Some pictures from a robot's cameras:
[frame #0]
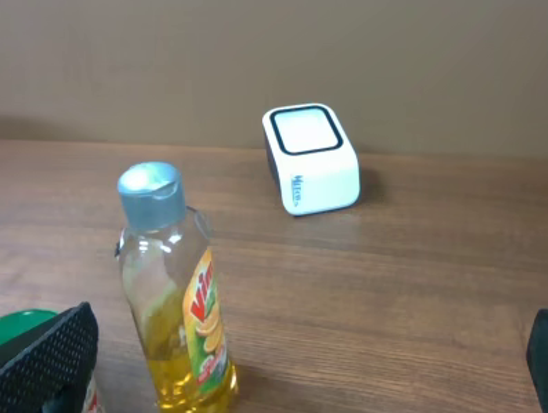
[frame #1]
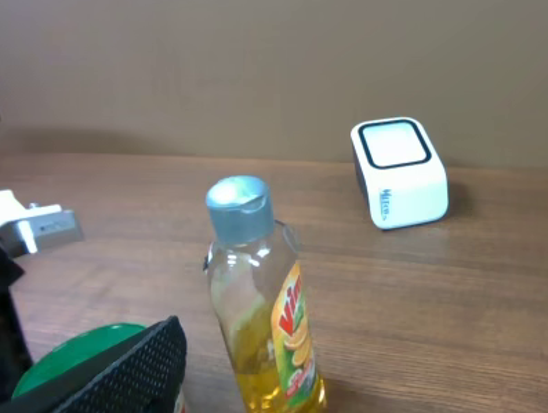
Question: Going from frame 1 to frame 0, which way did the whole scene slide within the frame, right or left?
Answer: left

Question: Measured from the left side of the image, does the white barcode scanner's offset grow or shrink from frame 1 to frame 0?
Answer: shrink

